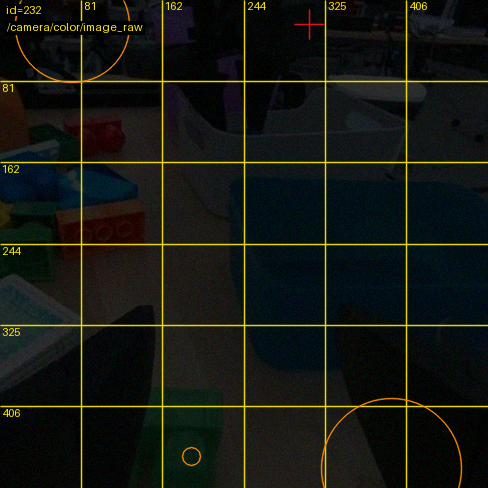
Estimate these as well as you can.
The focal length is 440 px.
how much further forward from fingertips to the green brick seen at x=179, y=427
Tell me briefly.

0.051m ahead.

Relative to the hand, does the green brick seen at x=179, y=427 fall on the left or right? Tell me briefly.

I'm going with left.

